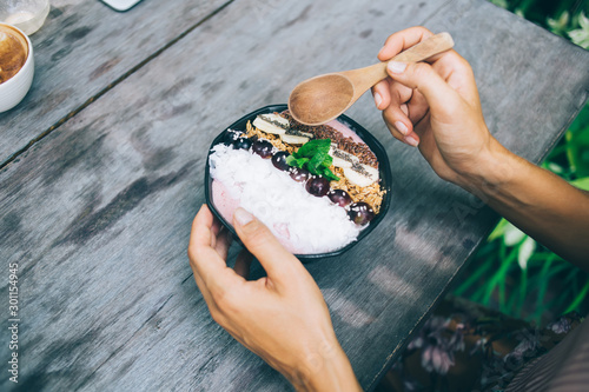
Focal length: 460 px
Say which is more distant from the camera: the green mint sprig at pixel <315, 158> or pixel <149, 183>.

pixel <149, 183>

Depth reading at the banana slice at pixel <271, 124>? Report lengths in cm.

38.8

Tell me if pixel <381, 17> is farther away than the black bowl at pixel <342, 119>.

yes

How far into the scene is the smoothie bowl at pixel <299, 180>, counting from the camera? Report lengths in cm.

37.5

Depth to pixel <240, 5>, please. Report lengths in cm.

52.6

Estimate the distance between the camera and pixel <193, 314>. Report lengths in cm.

37.7

If I drew a straight line from the banana slice at pixel <271, 124> to the smoothie bowl at pixel <299, 180>, how long would it be? Report lengths in cm.

5.5

